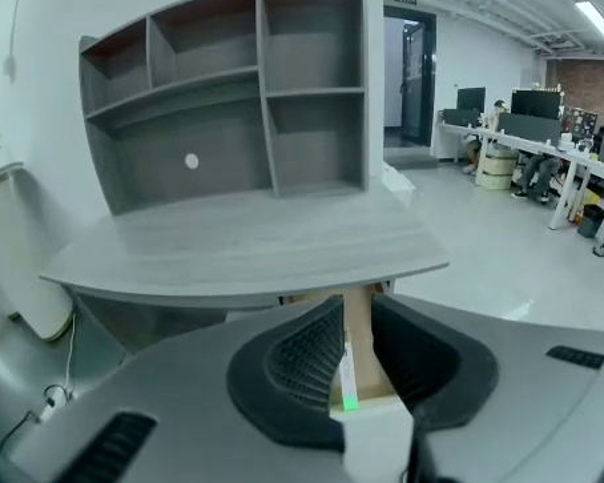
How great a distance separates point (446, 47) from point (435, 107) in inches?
41.96

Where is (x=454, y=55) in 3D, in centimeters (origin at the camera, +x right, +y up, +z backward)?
(232.0, 294.1, -172.2)

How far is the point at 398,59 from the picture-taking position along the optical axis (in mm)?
2553

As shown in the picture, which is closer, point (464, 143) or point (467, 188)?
point (467, 188)

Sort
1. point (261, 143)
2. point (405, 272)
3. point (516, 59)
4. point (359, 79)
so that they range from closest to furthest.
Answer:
point (405, 272) < point (359, 79) < point (261, 143) < point (516, 59)

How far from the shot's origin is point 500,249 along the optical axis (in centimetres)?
107.8

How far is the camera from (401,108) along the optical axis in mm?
3176

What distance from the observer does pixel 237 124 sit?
554mm

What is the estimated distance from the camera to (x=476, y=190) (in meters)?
1.84

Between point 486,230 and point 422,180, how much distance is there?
1293 mm

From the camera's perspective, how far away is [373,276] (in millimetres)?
292

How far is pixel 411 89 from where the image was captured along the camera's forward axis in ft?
8.53

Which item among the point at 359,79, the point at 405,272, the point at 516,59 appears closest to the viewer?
the point at 405,272

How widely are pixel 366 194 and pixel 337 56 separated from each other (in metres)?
0.42

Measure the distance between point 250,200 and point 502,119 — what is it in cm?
267.7

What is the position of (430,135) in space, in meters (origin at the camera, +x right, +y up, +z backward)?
(2.177, 1.803, -2.661)

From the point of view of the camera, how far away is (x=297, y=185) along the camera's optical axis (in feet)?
2.10

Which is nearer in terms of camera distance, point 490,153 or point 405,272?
point 405,272

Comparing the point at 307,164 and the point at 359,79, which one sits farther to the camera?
the point at 307,164

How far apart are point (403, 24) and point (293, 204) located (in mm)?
4447

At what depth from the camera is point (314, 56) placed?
41.9 cm

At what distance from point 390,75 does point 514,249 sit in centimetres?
388.7

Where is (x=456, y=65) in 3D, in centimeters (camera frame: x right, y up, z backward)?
(240.5, 280.1, -181.7)
